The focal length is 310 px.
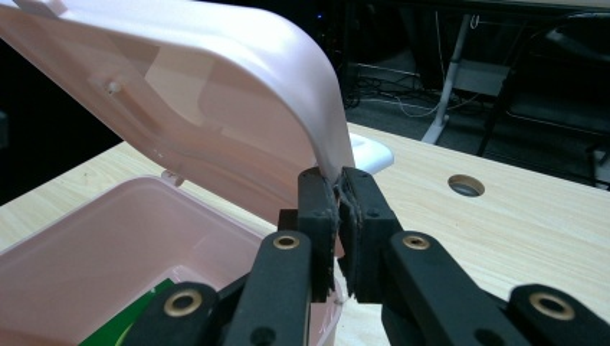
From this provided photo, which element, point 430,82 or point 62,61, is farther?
point 430,82

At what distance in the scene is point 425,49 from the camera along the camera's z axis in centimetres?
182.5

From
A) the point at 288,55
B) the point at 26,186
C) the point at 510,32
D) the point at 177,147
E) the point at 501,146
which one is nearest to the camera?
the point at 288,55

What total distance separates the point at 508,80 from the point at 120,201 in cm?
121.9

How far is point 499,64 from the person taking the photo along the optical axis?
147.0 centimetres

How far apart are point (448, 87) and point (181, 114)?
158.3 cm

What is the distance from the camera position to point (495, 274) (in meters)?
0.334

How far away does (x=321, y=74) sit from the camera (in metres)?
0.091

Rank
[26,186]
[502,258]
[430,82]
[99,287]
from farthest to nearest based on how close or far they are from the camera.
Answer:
[430,82]
[26,186]
[502,258]
[99,287]

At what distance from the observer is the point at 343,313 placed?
30.5cm

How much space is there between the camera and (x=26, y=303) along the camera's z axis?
23.0cm

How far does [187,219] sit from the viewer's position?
278 mm

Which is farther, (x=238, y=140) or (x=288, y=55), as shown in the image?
(x=238, y=140)

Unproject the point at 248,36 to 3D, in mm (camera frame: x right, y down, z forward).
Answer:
(-15, -36, 82)

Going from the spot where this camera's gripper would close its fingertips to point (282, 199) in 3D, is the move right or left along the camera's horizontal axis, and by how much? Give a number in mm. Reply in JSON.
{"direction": "left", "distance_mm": 22}

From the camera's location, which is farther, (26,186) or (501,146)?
(501,146)

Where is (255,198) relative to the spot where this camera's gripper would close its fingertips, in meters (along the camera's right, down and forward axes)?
(-0.042, 0.011, 0.102)

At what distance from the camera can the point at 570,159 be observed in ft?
4.839

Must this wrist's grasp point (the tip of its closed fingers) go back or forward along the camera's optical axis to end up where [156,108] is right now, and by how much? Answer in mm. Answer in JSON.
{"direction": "forward", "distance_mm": 97}

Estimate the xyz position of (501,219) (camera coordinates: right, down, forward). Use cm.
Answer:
(25.0, 6.0, 39.5)

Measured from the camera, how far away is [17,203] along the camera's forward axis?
43.3 cm

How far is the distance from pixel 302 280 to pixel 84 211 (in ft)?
0.851

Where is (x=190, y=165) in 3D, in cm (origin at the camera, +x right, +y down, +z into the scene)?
(-8.8, -0.6, 24.2)

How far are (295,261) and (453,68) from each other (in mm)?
1647

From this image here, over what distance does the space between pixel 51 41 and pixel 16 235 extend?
33.8 centimetres

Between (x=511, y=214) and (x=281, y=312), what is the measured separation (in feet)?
1.461

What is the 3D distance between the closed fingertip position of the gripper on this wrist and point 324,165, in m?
0.018
